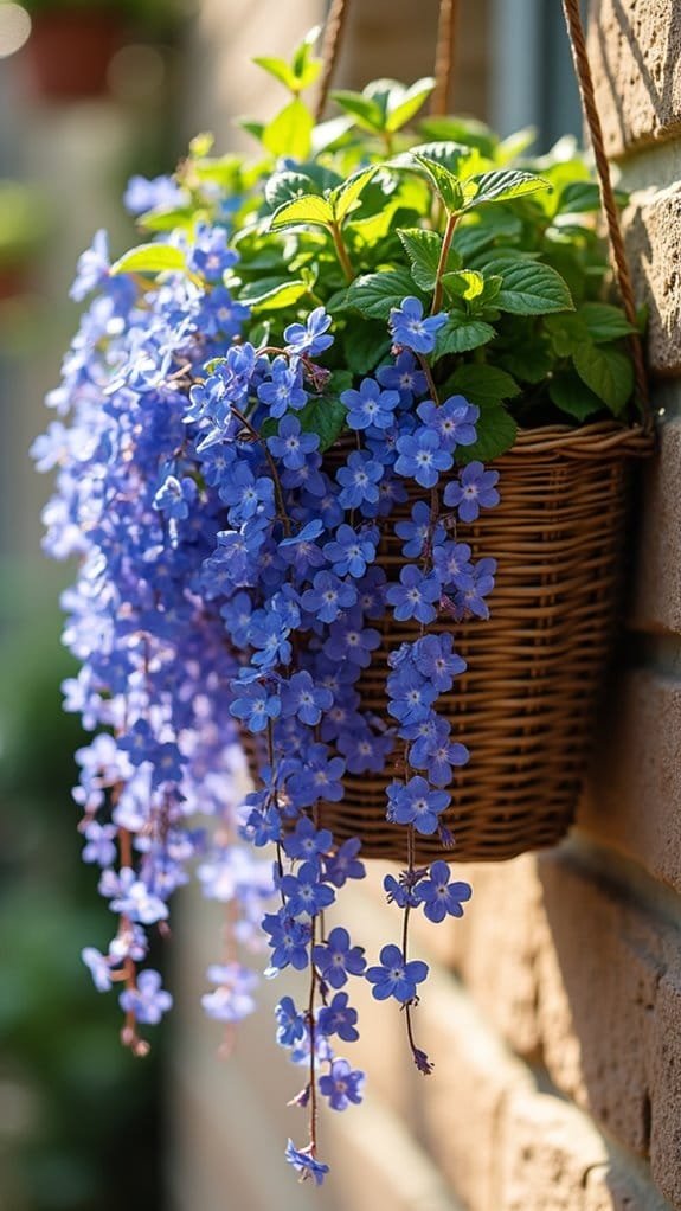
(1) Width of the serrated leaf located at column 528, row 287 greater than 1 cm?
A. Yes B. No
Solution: A.
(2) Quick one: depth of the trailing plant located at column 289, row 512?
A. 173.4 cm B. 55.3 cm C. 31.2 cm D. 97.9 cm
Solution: D.
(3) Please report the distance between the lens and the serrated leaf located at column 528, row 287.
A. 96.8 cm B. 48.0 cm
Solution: A.
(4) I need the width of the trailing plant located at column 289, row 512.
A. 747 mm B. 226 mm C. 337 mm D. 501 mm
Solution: B.
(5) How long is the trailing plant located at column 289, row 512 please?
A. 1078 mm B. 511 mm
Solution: B.
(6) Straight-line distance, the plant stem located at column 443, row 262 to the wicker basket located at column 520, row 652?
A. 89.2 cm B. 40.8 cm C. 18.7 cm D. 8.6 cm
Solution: C.
